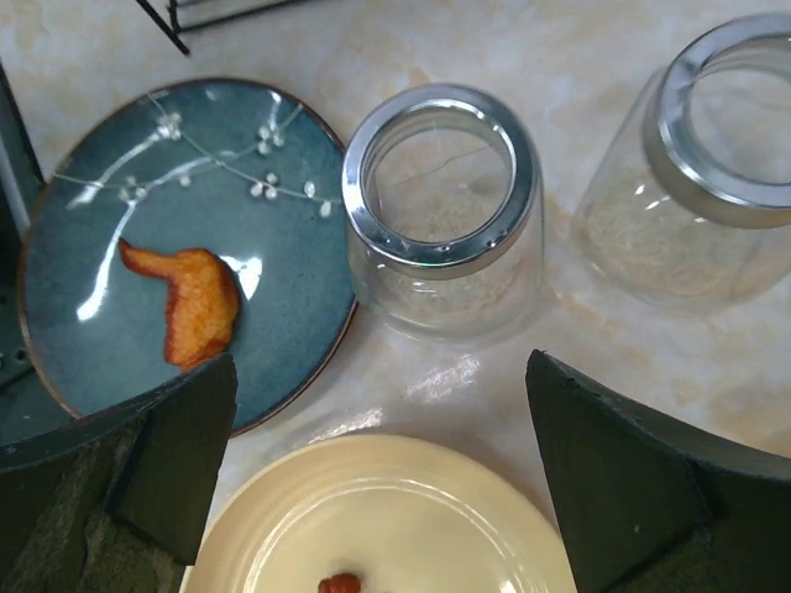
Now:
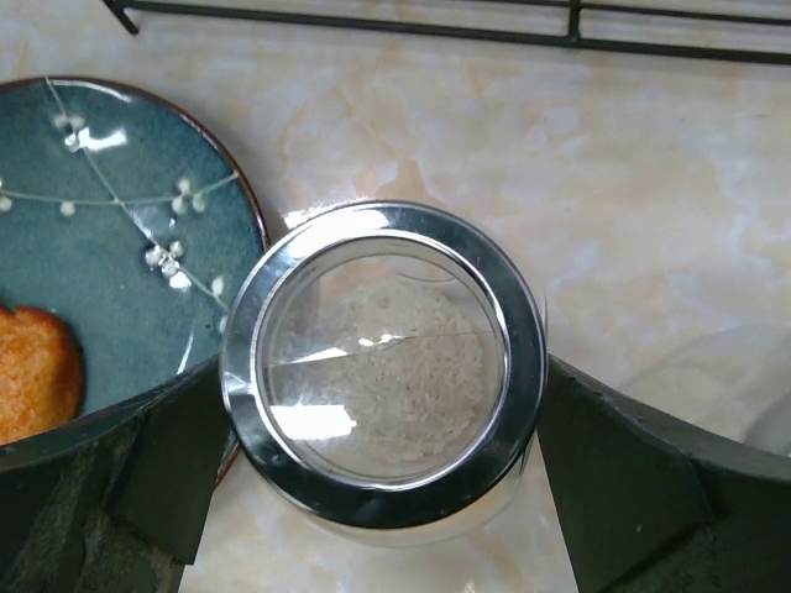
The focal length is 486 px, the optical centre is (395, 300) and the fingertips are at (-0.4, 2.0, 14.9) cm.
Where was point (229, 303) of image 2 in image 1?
[323, 195]
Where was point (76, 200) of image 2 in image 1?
[189, 173]
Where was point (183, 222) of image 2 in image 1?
[271, 158]
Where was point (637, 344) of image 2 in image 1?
[614, 133]
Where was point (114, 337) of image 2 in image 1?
[247, 252]
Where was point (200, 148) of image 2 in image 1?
[269, 100]
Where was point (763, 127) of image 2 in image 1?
out of view
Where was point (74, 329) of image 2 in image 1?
[217, 255]
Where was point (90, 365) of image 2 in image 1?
[237, 275]
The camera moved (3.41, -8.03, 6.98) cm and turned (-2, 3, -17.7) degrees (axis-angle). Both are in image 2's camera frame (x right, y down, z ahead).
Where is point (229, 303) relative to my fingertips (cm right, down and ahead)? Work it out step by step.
Same point in image 1: (323, 195)
Lens distortion: small
Without the rotation = (323, 195) rotated by (2, -3, 17.7) degrees = (335, 155)
Parallax in y = 155 - 303 = -148 px
Pixels from centre = 155 - 300 = -145 px
Depth = (focal length × move down - pixels from centre × move ahead) / parallax = (486 × (-8.03) - (-145) × 6.98) / (-148) = (-3902.58 - (-1012.1)) / (-148) = -2890.48 / (-148) = 19.5 cm
Right of the camera = (x - centre x) × depth / focal length = (229 - 395) × 19.5 / 486 = -6.7 cm
Down from the camera = (y - centre y) × depth / focal length = (303 - 300) × 19.5 / 486 = 0.1 cm
Offset = (right, down, depth) - fingertips = (-6.7, 0.1, 19.5) - (-0.4, 2.0, 14.9) = (-6.3, -1.9, 4.6) cm
Between the fingers? no
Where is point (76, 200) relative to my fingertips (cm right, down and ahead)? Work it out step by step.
Same point in image 1: (189, 173)
Lens distortion: small
Without the rotation = (189, 173) rotated by (2, -3, 17.7) degrees = (209, 89)
Parallax in x = 209 - 76 = 133 px
Pixels from centre = 209 - 395 = -186 px
Depth = (focal length × move right - pixels from centre × move ahead) / parallax = (486 × 3.41 - (-186) × 6.98) / 133 = (1657.26 - (-1298.28)) / 133 = 2955.54 / 133 = 22.2 cm
Right of the camera ≈ -14.8 cm
Down from the camera ≈ -4.6 cm
Offset = (right, down, depth) - fingertips = (-14.8, -4.6, 22.2) - (-0.4, 2.0, 14.9) = (-14.4, -6.6, 7.3) cm
Between the fingers? no
